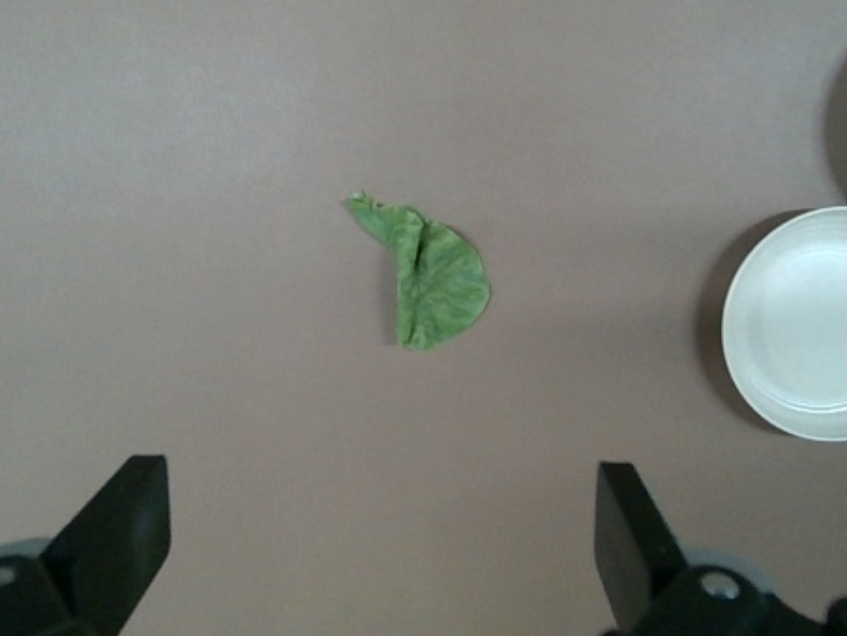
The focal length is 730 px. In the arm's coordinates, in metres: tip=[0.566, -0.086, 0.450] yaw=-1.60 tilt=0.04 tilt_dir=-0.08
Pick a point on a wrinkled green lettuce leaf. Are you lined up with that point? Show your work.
Wrinkled green lettuce leaf: at (443, 282)
Spot straight below the gripper: (417, 271)
Gap right in the image ~ 0.022 m
Gap up in the image ~ -0.009 m
Image right, in the arm's axes = (cos(yaw), sin(yaw)) = (cos(-1.60), sin(-1.60)) = (-0.029, -1.000)
Image up, in the arm's axes = (-sin(yaw), cos(yaw)) = (1.000, -0.029)
Move = gap right * image right + gap up * image up = 0.022 * (-0.029, -1.000) + (-0.009) * (1.000, -0.029) = (-0.010, -0.022) m
Target = tip + move = (0.566, -0.086) + (-0.010, -0.022) = (0.556, -0.108) m
Length of the move = sqrt((-0.010)**2 + (-0.022)**2) = 0.024 m
Lined up (within 0.02 m)? 0.024 >= 0.02, so no
